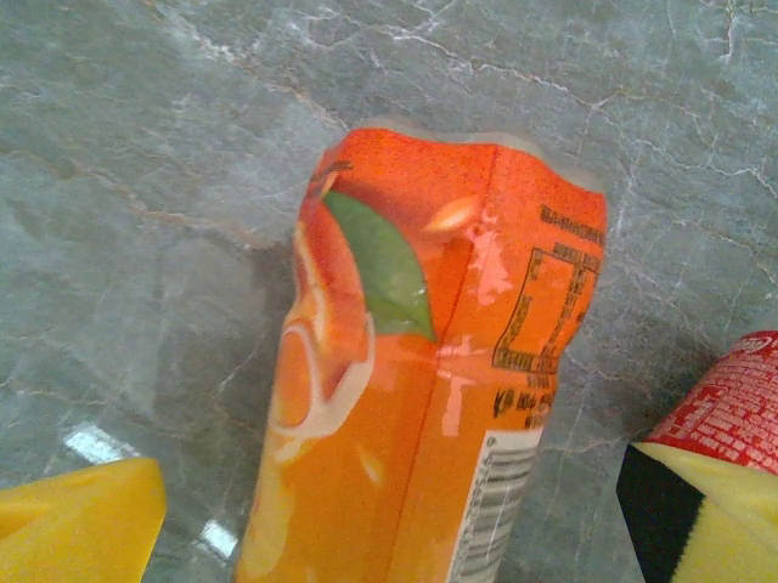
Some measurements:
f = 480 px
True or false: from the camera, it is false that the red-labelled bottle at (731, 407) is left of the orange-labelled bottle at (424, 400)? true
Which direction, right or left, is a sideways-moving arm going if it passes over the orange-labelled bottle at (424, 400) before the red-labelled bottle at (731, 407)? right
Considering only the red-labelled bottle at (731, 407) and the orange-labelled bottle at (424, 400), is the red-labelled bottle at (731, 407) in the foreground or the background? the background
